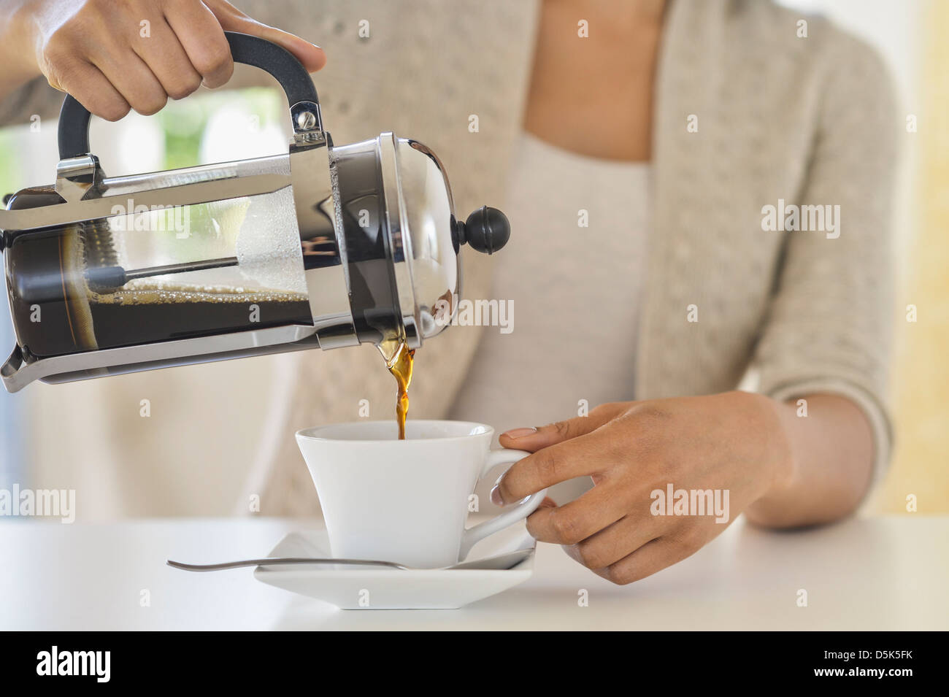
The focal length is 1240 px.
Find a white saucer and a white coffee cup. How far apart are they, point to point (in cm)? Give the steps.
White saucer: at (396, 580), depth ≈ 58.6 cm
White coffee cup: at (406, 488), depth ≈ 60.4 cm
Gap across the image ≈ 4.2 cm
Depth gap = 60.4 − 58.6 = 1.8 cm
Total distance = √(gap across the image² + depth gap²) = √(4.2² + 1.8²) = 4.6 cm
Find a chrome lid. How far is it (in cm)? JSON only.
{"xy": [428, 235], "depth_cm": 56.8}
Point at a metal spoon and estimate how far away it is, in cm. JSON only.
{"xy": [285, 561], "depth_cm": 59.8}
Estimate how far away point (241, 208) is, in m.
0.57
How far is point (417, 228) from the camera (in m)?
0.56
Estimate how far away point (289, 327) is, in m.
0.57
